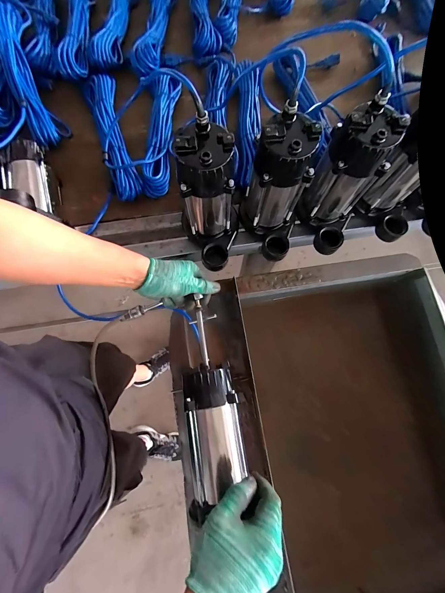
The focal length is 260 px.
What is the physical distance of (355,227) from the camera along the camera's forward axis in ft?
2.027

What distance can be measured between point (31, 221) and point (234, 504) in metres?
0.430

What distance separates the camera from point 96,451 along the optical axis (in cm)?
38.0

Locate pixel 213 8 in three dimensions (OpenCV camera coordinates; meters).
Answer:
(-0.028, -0.899, 0.816)

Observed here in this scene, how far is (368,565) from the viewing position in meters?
0.536

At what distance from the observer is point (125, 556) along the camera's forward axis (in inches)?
45.47

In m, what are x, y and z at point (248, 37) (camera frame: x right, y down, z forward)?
(0.079, -0.789, 0.797)

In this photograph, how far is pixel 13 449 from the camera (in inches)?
9.26

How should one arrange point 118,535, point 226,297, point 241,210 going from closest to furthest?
1. point 226,297
2. point 241,210
3. point 118,535

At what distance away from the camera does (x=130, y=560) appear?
1.149 metres

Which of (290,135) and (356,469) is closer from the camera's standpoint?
(290,135)

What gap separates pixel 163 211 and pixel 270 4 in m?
0.728

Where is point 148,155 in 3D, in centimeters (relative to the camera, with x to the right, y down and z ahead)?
(-16.5, -31.7, 58.7)

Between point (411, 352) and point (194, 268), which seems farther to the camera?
point (411, 352)

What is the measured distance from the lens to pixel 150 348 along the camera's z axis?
4.185 ft

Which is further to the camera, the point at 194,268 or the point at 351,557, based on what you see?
the point at 351,557

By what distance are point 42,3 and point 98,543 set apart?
1913mm

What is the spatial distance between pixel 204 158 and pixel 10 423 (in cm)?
37.5

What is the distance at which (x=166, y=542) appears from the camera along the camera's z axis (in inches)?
44.42

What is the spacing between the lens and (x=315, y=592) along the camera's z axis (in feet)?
1.769

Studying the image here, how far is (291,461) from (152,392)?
0.794m

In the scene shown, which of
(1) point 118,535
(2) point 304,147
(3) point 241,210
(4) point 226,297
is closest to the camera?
(2) point 304,147

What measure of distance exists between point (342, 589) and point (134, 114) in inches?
46.22
